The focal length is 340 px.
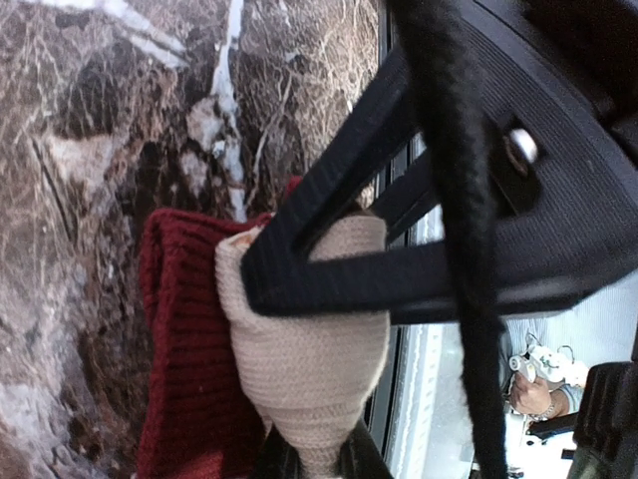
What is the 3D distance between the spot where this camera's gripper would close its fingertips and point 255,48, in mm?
117

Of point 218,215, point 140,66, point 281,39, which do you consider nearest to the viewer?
point 140,66

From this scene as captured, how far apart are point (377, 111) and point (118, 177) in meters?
0.056

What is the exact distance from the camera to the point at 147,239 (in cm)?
7.0

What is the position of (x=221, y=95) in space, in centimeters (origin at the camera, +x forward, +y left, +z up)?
(8.9, 2.5, 4.1)

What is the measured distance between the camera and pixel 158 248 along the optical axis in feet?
0.232

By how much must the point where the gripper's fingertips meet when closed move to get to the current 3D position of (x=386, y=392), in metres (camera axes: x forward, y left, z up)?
(0.081, -0.039, -0.031)

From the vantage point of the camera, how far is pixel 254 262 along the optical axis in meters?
0.079

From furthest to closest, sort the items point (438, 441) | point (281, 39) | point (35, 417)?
point (438, 441)
point (281, 39)
point (35, 417)

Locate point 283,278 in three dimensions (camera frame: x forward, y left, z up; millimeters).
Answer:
(74, 6, -8)

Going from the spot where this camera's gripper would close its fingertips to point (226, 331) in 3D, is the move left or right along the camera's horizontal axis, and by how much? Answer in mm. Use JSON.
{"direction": "left", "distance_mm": 23}

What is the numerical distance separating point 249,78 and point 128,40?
0.136 feet

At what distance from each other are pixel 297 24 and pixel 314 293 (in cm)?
10.8

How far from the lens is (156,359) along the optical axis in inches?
2.65

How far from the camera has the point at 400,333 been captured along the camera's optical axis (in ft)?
0.618

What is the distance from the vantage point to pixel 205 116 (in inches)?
3.33

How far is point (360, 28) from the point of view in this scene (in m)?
0.162

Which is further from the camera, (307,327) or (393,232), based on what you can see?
(393,232)

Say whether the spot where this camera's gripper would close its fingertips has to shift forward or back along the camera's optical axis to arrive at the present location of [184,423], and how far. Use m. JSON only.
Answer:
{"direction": "back", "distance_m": 0.022}

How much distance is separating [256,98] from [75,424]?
0.331 ft

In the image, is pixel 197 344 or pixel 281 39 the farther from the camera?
pixel 281 39

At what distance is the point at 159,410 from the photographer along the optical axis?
0.212 ft

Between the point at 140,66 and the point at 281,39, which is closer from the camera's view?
the point at 140,66

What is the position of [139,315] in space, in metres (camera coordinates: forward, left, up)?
(0.069, 0.038, -0.017)

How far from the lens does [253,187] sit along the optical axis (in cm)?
9.9

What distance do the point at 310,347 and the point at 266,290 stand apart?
0.053 ft

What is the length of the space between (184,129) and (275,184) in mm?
36
